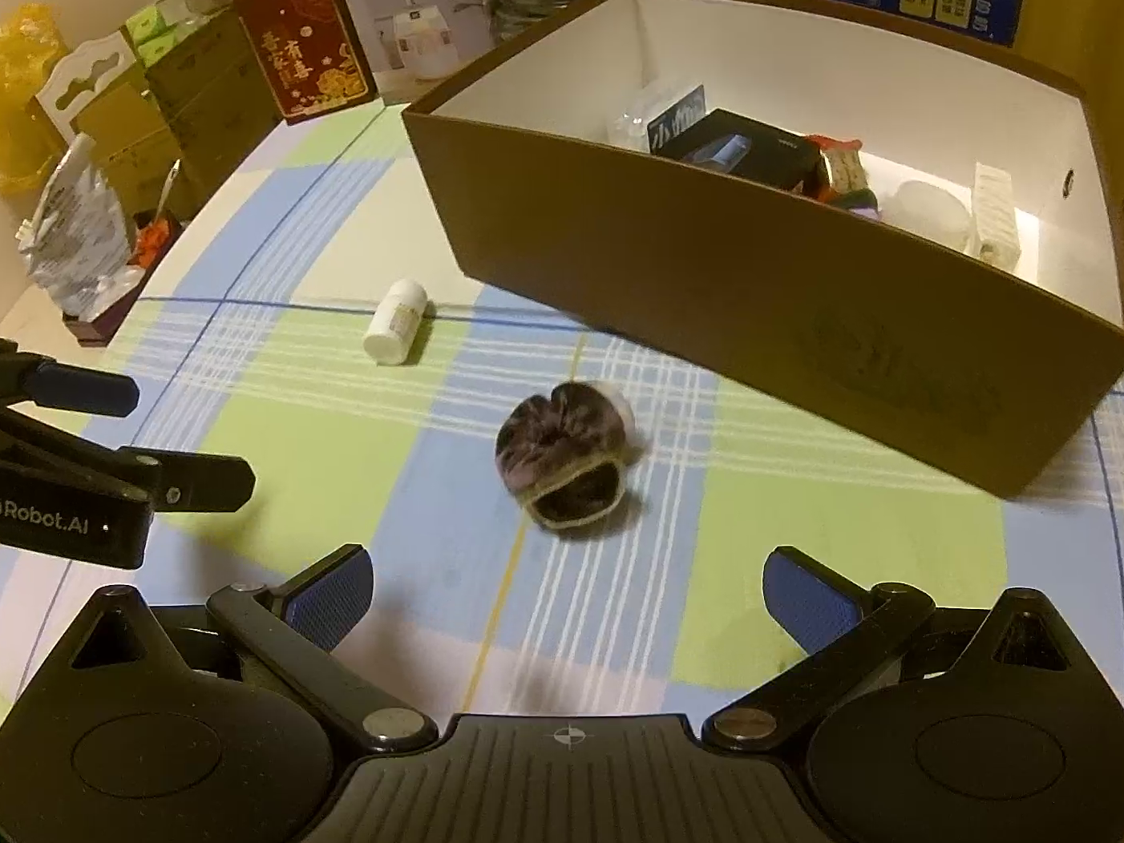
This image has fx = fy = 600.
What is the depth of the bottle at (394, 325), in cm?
35.6
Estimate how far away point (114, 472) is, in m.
0.123
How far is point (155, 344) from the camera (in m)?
0.389
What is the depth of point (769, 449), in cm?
26.6
